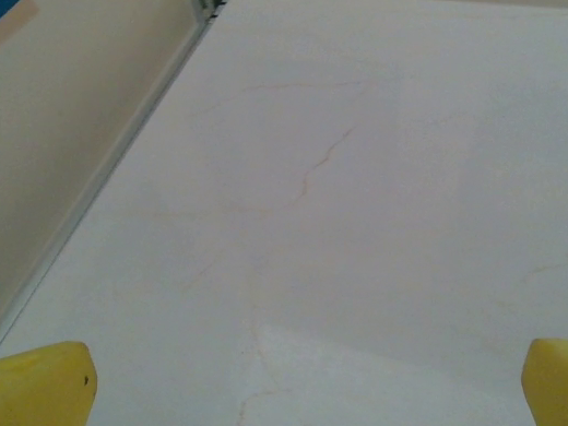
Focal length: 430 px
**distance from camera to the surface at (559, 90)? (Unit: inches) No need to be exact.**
15 in, roughly.

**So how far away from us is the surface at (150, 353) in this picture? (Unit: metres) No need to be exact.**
Depth: 0.31 m.

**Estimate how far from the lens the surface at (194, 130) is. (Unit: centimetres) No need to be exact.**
42 cm from the camera.

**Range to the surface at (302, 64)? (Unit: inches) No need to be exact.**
Roughly 18 in.

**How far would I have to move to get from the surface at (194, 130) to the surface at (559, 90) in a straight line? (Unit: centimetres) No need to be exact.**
It comes to 35 cm.

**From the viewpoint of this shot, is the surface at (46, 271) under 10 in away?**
No.

